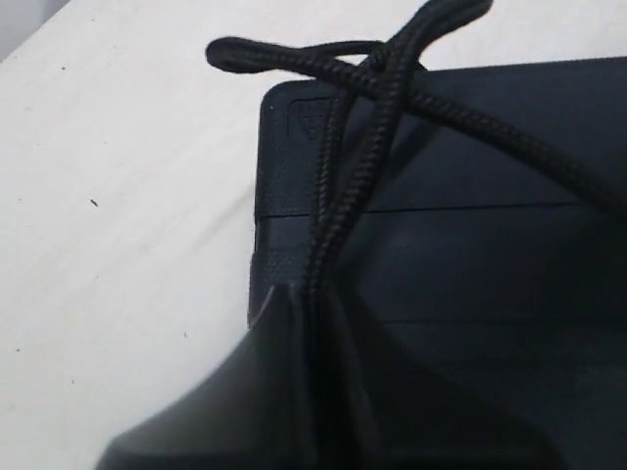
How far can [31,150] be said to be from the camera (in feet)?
0.912

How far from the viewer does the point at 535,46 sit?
0.252 m

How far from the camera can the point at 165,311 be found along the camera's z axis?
0.746 feet

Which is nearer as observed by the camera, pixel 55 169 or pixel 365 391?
pixel 365 391

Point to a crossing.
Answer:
[382, 69]

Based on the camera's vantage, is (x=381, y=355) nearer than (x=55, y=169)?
Yes

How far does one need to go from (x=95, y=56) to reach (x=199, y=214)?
0.135 m

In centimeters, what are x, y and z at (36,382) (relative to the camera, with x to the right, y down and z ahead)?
(-12.6, 7.8, 22.4)

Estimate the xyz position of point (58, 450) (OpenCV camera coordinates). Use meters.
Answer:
(-0.110, 0.103, 0.211)

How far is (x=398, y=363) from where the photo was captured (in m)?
0.079

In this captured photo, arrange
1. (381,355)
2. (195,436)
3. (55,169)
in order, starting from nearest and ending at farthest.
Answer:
1. (195,436)
2. (381,355)
3. (55,169)

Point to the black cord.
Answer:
(338,187)

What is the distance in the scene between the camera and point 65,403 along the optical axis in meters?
0.218

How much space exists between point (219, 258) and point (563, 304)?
15.1 cm

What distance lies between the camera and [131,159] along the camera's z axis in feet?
0.868

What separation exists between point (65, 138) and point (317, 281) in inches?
8.76

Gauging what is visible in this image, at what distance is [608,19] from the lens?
252 mm

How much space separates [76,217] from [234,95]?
0.349 ft

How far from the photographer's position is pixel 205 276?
0.757ft
